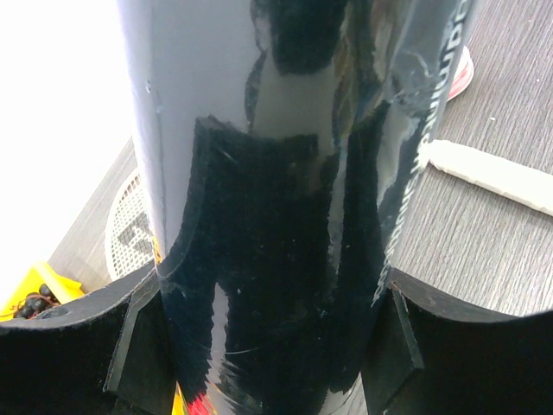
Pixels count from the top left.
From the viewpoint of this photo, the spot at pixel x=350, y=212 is 6.3 centimetres away.
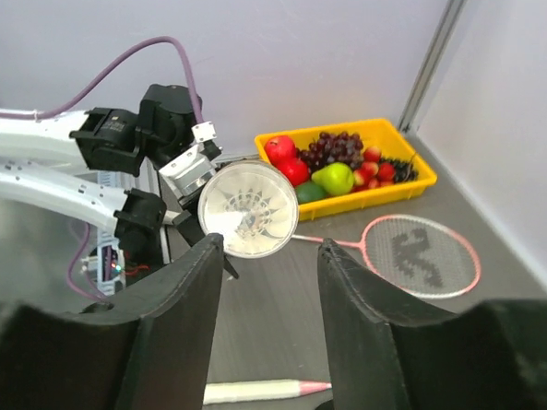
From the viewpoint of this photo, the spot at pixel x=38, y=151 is 46.3 centimetres away.
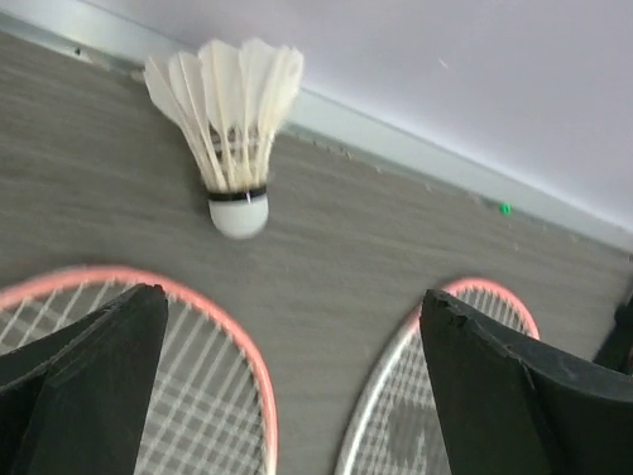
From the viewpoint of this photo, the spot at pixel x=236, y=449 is 23.6 centimetres away.
